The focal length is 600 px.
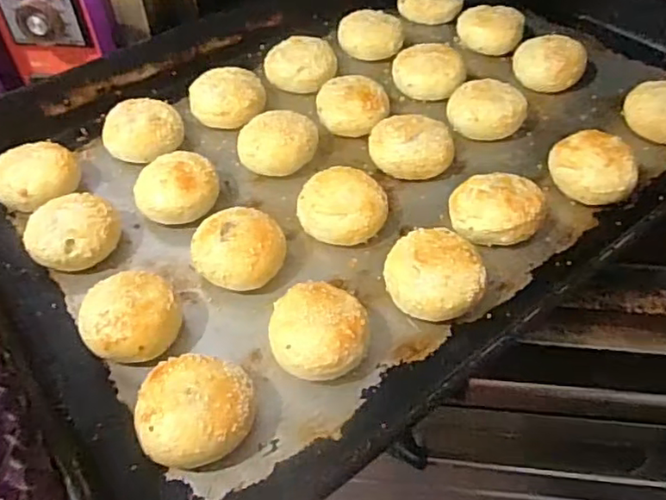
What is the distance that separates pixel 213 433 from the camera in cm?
29.7

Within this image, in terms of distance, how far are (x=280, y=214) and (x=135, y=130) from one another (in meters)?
0.132

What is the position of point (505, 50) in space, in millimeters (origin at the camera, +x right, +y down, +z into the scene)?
(161, -186, 560)

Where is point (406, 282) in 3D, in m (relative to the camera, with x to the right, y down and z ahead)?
(0.044, 0.020, 0.364)

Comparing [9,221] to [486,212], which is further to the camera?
[9,221]

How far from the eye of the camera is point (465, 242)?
377 millimetres

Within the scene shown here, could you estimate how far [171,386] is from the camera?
1.015 feet

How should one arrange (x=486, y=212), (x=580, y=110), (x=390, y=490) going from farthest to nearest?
1. (x=390, y=490)
2. (x=580, y=110)
3. (x=486, y=212)

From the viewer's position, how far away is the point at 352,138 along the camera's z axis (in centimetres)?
48.7

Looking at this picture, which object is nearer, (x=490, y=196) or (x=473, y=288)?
(x=473, y=288)

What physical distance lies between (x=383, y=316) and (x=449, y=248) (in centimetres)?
5.9

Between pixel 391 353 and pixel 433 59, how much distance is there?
288mm

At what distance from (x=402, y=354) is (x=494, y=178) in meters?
0.147

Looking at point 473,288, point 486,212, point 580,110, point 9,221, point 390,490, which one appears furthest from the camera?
point 390,490

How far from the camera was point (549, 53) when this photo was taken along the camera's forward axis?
1.692ft

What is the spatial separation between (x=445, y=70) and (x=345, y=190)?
7.16 inches

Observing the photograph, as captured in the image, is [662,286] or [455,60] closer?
[662,286]

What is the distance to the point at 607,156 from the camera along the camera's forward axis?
421mm

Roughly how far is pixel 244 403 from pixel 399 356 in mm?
98

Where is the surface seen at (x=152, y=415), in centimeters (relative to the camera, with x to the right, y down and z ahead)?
(-9.1, 8.4, 30.2)

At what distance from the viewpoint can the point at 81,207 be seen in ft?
1.315

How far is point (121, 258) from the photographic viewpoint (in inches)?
16.65

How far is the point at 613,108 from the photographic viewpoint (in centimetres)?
51.1
